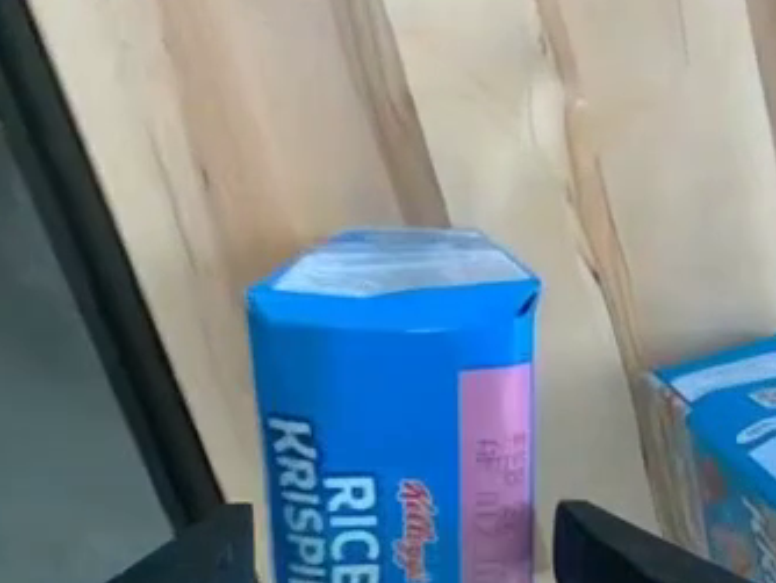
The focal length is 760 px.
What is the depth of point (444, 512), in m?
0.10
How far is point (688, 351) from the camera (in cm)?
21.9
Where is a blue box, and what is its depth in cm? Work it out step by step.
Position in the image: (391, 319)
Edge pixels: (266, 477), (530, 477)
Size in pixels = 530 - 266 = 264 px
Real size ≈ 3.8 cm
Distance = focal length × real size / size in pixels = 760 × 3.8 / 264 = 10.9 cm
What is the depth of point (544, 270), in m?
0.22
